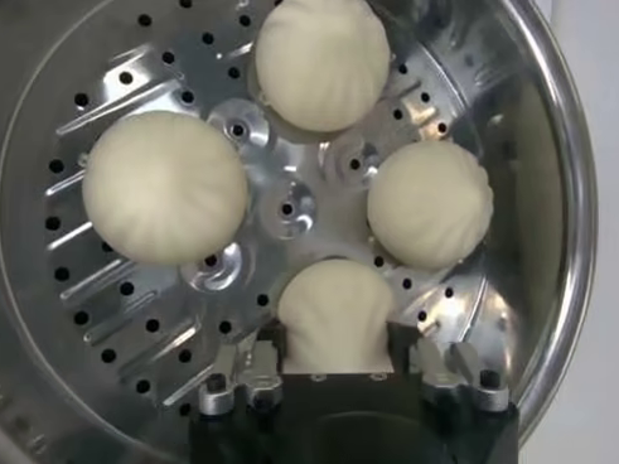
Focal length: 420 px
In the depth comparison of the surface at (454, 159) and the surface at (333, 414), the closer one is the surface at (333, 414).
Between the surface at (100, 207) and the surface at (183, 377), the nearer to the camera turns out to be the surface at (100, 207).
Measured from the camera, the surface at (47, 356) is 19.1 centimeters away.
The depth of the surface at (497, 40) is 22.3 centimeters.
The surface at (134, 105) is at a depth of 21.9 centimeters.
